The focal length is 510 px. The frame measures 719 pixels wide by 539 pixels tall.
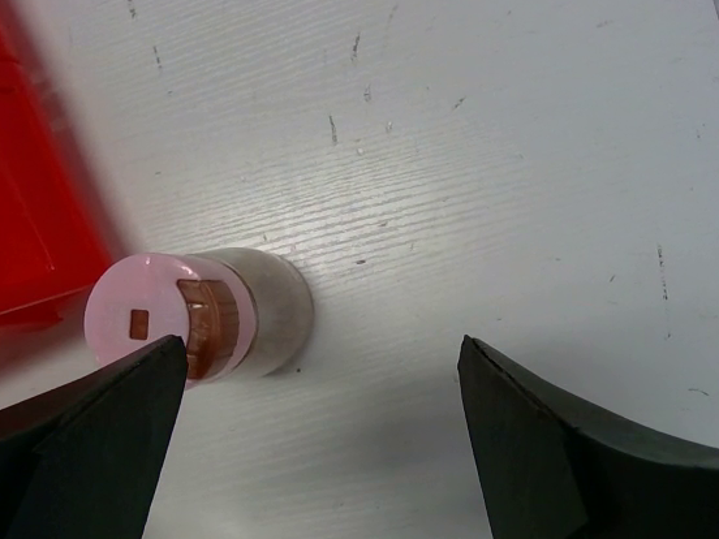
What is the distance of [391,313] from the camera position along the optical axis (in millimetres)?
255

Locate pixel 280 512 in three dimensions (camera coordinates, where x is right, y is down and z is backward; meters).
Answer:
(-0.041, 0.126, -0.256)

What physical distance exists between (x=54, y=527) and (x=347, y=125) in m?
0.219

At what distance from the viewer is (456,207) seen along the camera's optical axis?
25.4 cm

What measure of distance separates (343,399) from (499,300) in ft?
0.301

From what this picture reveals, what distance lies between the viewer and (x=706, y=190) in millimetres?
243

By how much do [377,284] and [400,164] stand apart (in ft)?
0.199

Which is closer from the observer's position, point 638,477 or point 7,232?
point 638,477

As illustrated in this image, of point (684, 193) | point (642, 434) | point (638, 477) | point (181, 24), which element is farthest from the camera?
point (181, 24)

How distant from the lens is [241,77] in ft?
0.878

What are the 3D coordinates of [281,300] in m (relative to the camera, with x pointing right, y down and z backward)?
(-0.034, 0.013, -0.221)

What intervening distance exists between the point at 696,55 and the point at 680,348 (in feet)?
0.451

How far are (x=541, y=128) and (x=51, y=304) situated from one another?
0.250 m

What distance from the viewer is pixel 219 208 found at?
0.266m

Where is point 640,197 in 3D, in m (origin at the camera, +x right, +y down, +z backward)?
(0.133, -0.034, -0.246)

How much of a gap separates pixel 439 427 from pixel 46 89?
0.279m

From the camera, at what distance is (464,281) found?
0.827 ft

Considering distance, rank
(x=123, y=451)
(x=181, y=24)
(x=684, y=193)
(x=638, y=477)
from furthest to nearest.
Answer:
1. (x=181, y=24)
2. (x=684, y=193)
3. (x=123, y=451)
4. (x=638, y=477)

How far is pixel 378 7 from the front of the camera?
262mm

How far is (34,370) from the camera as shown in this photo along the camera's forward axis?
0.894 ft

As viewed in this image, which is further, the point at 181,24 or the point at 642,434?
the point at 181,24

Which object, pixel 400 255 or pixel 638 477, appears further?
pixel 400 255

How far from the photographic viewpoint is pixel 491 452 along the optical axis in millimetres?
116
